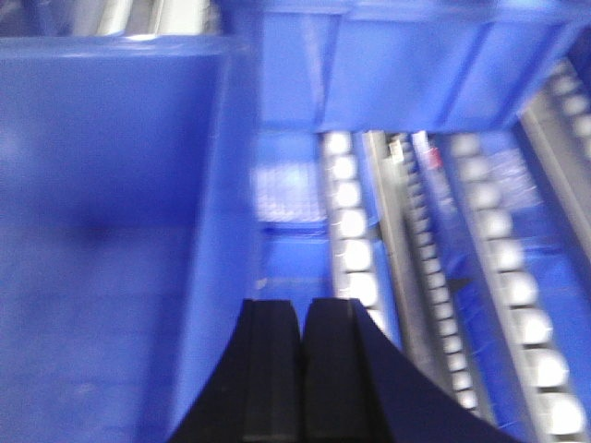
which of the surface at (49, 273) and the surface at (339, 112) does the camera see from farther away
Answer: the surface at (339, 112)
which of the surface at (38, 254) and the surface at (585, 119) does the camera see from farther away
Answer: the surface at (585, 119)
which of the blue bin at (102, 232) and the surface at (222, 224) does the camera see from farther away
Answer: the blue bin at (102, 232)
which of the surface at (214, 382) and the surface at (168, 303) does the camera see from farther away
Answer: the surface at (168, 303)
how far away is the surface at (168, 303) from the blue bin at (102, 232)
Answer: ~83 mm
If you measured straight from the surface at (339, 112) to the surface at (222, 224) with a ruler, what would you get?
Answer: ~323 mm
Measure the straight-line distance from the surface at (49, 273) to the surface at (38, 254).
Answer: ~27 mm
